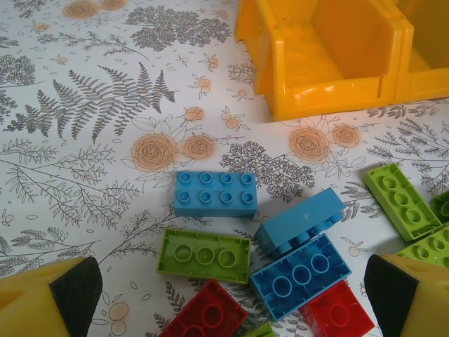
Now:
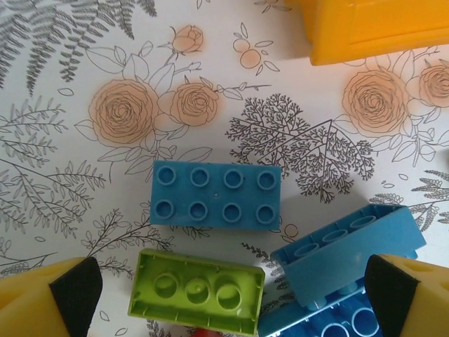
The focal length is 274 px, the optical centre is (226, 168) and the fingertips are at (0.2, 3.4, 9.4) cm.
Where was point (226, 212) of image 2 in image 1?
[223, 197]
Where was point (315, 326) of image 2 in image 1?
[287, 268]
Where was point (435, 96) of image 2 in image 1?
[343, 141]
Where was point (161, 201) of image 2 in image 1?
[182, 191]
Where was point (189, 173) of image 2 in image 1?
[199, 175]
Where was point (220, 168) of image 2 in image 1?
[218, 173]
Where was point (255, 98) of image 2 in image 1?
[236, 143]
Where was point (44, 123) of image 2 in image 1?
[101, 158]
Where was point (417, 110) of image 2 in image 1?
[335, 149]
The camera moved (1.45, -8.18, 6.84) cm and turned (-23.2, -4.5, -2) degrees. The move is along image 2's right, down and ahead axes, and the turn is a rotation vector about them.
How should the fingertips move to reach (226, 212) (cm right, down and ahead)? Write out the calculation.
In image 1: (223, 197)
Lens distortion: small
Without the rotation = (223, 197) rotated by (23.2, 4.5, 2) degrees = (246, 84)
Disparity in y = 84 - 212 = -128 px
Pixels from centre = 84 - 168 = -84 px
Depth = (focal length × move down - pixels from centre × move ahead) / disparity = (274 × (-8.18) - (-84) × 6.84) / (-128) = (-2241.32 - (-574.56)) / (-128) = -1666.76 / (-128) = 13.0 cm
Right of the camera = (x - centre x) × depth / focal length = (226 - 226) × 13.0 / 274 = 0.0 cm
Down from the camera = (y - centre y) × depth / focal length = (212 - 168) × 13.0 / 274 = 2.1 cm
Offset = (right, down, depth) - fingertips = (0.0, 2.1, 13.0) - (0.2, 3.4, 9.4) = (-0.2, -1.3, 3.6) cm
Between the fingers? no
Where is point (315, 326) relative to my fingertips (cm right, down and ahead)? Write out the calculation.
In image 1: (287, 268)
Lens distortion: small
Without the rotation = (287, 268) rotated by (23.2, 4.5, 2) degrees = (304, 156)
Disparity in y = 156 - 326 = -170 px
Pixels from centre = 156 - 168 = -12 px
Depth = (focal length × move down - pixels from centre × move ahead) / disparity = (274 × (-8.18) - (-12) × 6.84) / (-170) = (-2241.32 - (-82.08)) / (-170) = -2159.24 / (-170) = 12.7 cm
Right of the camera = (x - centre x) × depth / focal length = (315 - 226) × 12.7 / 274 = 4.1 cm
Down from the camera = (y - centre y) × depth / focal length = (326 - 168) × 12.7 / 274 = 7.3 cm
Offset = (right, down, depth) - fingertips = (4.1, 7.3, 12.7) - (0.2, 3.4, 9.4) = (3.9, 3.9, 3.3) cm
Between the fingers? no
